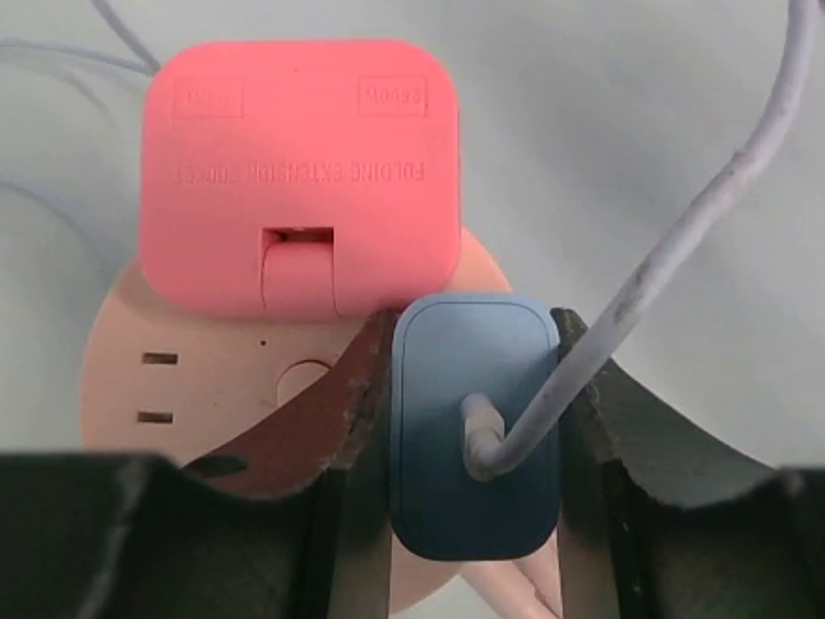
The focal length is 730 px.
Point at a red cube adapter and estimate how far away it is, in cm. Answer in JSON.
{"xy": [300, 173], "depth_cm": 12.7}
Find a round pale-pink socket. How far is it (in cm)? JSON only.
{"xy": [167, 372], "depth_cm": 14.5}
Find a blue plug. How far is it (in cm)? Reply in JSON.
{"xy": [467, 436], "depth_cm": 10.8}
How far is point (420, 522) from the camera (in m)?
0.11
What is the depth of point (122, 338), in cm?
14.6
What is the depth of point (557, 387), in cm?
10.2
